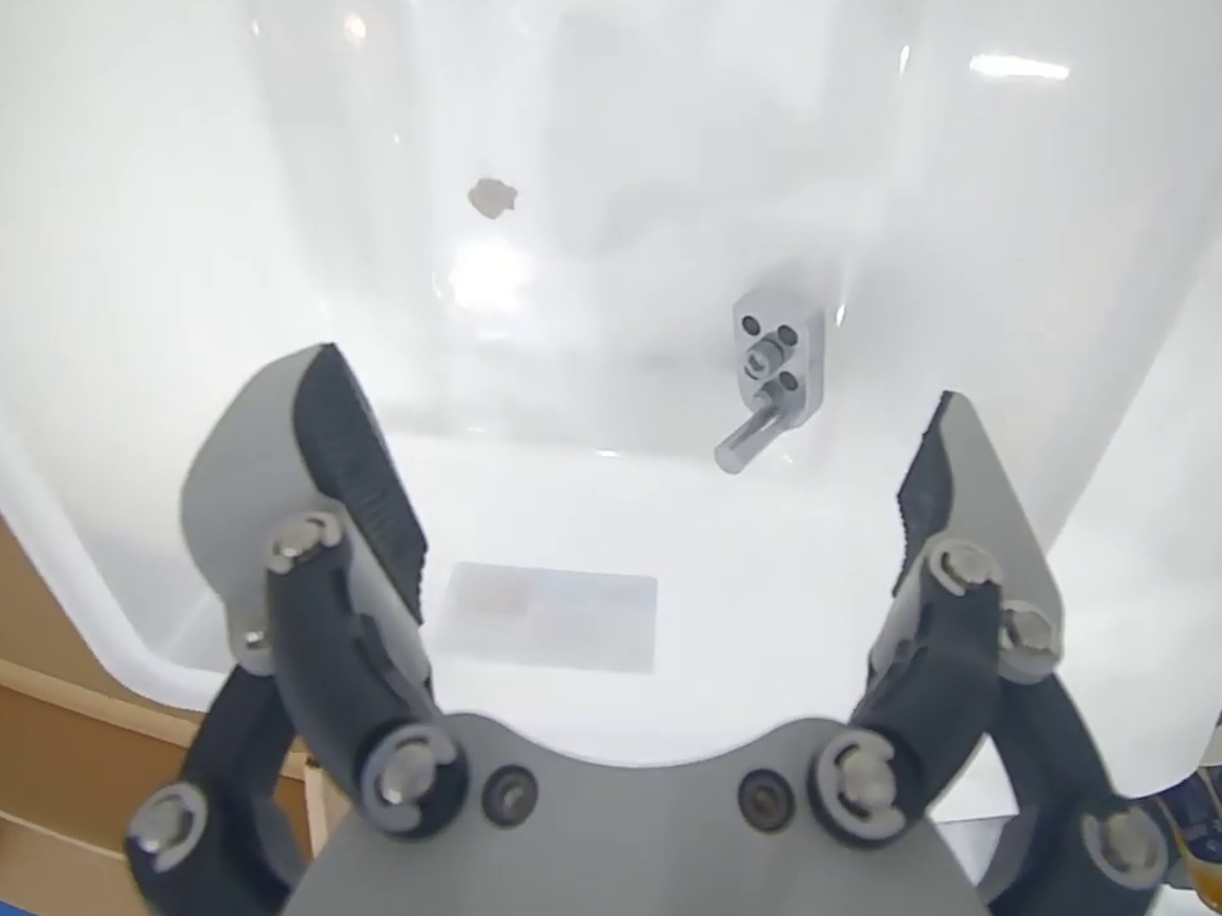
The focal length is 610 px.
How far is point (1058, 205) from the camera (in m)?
0.160
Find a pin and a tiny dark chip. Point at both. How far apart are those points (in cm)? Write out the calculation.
Pin: pixel (776, 375), depth ≈ 18.7 cm
Tiny dark chip: pixel (493, 200), depth ≈ 17.4 cm
Difference in the image plane ≈ 9.8 cm
Depth difference = 18.7 − 17.4 = 1.3 cm
Straight-line distance = √(difference in the image plane² + depth difference²) = √(9.8² + 1.3²) = 9.9 cm
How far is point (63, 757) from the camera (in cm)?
34.6
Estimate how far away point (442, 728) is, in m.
0.063
